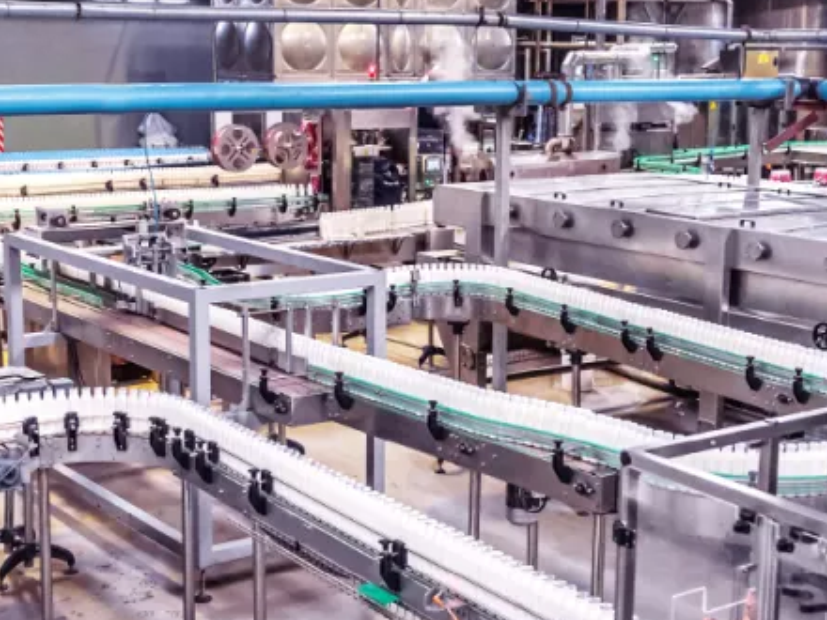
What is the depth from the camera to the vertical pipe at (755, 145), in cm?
527.0
